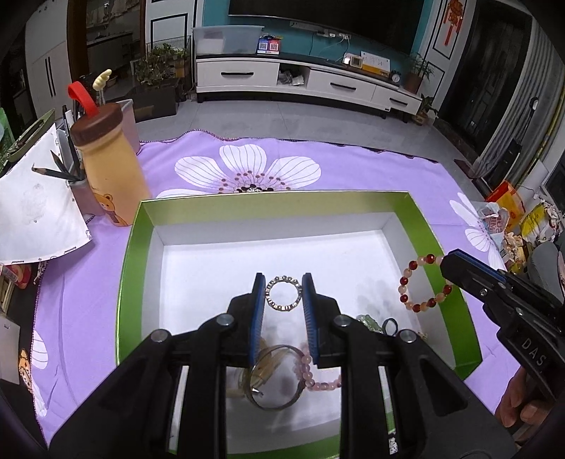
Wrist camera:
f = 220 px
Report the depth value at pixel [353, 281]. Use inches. 8.7
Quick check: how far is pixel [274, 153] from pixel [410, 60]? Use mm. 2275
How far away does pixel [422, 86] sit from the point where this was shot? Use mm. 1654
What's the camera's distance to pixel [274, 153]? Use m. 0.344
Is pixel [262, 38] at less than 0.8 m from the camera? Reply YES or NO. NO.
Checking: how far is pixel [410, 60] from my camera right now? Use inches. 56.1
